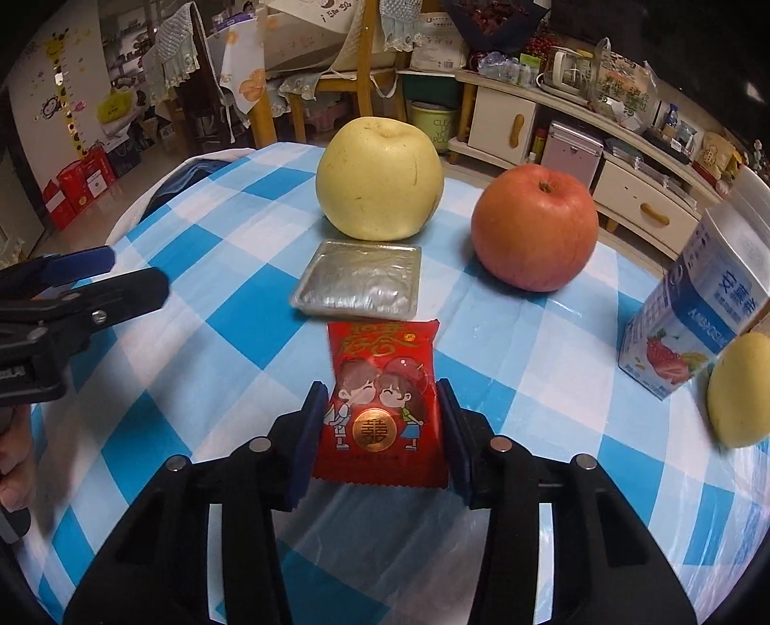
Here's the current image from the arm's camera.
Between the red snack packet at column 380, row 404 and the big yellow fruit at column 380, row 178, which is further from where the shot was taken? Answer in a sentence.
Comparing how far the big yellow fruit at column 380, row 178 and the red snack packet at column 380, row 404 are from the camera, the farther is the big yellow fruit.
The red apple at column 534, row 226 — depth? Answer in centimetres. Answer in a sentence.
The z-distance from the camera to the red apple at column 534, row 226 is 12.5 cm.
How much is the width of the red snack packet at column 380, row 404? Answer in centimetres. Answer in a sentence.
Edge to edge, the red snack packet at column 380, row 404 spans 4.1 cm.
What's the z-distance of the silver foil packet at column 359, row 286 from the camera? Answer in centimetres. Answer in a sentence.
The depth of the silver foil packet at column 359, row 286 is 14.4 cm.
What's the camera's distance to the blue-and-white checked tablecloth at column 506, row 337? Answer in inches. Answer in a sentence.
Seen from the camera, the blue-and-white checked tablecloth at column 506, row 337 lies at a depth of 5.7 in.
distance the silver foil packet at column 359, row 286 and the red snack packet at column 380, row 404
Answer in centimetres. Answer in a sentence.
The estimated distance from the red snack packet at column 380, row 404 to the silver foil packet at column 359, row 286 is 6.1 cm.
